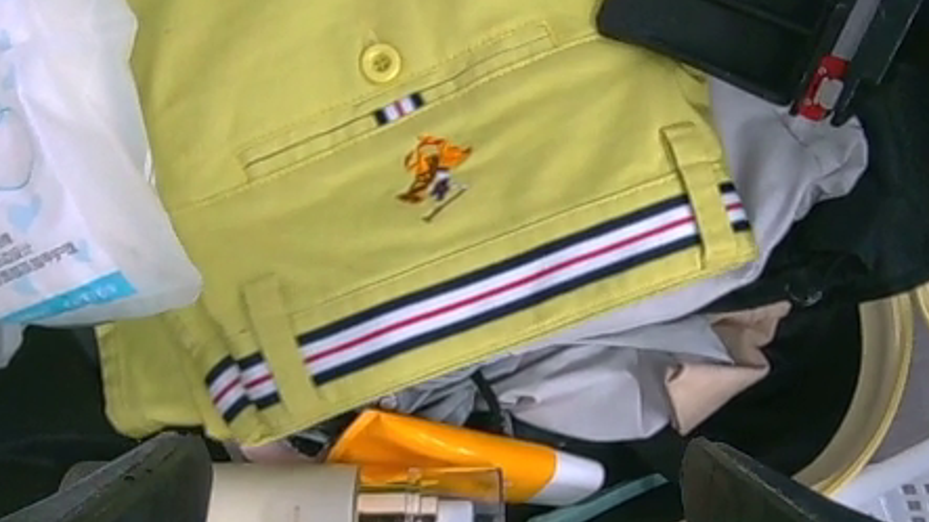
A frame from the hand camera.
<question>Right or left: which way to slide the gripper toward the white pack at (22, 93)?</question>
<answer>left</answer>
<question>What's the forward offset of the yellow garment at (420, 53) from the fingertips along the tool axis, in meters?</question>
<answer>roughly 0.209 meters</answer>
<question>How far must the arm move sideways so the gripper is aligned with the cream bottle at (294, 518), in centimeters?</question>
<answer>left by 5.7 centimeters</answer>
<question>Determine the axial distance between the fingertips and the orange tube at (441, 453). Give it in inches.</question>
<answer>roughly 3.7 inches</answer>
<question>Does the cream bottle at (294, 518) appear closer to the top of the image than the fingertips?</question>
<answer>no</answer>
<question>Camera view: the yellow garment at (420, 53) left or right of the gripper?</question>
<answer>left</answer>
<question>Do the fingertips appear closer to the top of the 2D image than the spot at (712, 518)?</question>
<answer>yes</answer>
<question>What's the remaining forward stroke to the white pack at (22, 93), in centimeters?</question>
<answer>roughly 14.1 centimeters</answer>
